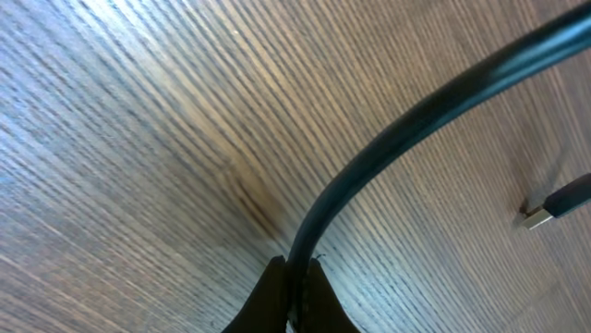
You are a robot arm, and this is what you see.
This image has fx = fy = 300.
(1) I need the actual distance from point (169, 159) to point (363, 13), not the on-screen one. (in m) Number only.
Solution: 0.078
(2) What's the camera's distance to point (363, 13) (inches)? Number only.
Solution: 3.9
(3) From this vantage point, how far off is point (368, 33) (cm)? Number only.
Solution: 10.0
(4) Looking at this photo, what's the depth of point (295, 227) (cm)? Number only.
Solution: 10.9
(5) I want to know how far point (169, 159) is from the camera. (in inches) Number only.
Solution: 3.6
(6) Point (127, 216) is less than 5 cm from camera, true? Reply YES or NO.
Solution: NO
